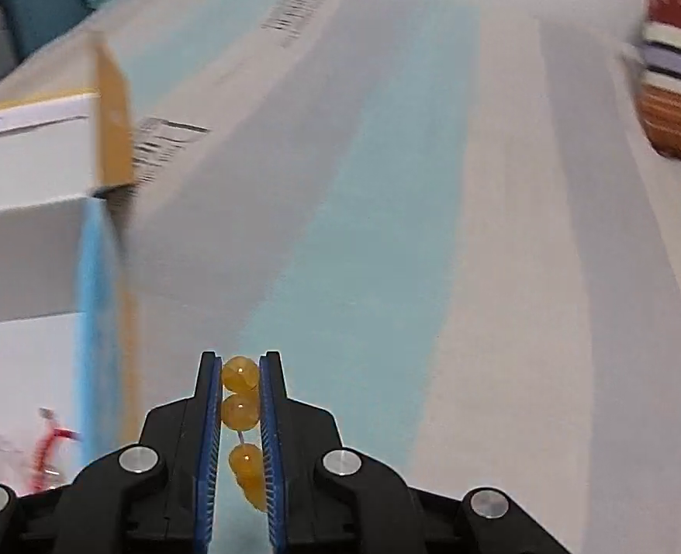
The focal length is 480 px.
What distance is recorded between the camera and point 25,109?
438 millimetres

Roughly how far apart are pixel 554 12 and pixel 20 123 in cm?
113.6

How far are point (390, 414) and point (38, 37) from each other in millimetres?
1070

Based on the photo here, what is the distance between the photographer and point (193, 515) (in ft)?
0.21

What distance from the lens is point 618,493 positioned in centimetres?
29.9

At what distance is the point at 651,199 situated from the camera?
1.922 feet

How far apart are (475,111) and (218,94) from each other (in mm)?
391

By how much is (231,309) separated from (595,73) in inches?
34.15

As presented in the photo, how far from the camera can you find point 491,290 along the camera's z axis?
0.43 meters

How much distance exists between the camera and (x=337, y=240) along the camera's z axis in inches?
18.10

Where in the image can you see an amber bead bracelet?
(242, 421)

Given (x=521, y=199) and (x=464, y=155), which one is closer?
(x=521, y=199)

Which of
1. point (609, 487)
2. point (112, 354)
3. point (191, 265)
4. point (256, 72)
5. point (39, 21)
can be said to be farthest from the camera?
point (39, 21)

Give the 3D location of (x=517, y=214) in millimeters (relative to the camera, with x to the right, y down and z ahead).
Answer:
(206, -68, 521)

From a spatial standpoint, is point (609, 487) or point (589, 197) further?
point (589, 197)

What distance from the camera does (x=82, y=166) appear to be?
0.48m

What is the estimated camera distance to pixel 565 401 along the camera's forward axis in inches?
13.88

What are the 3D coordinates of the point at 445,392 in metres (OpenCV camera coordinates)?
(0.082, 0.087, 0.351)
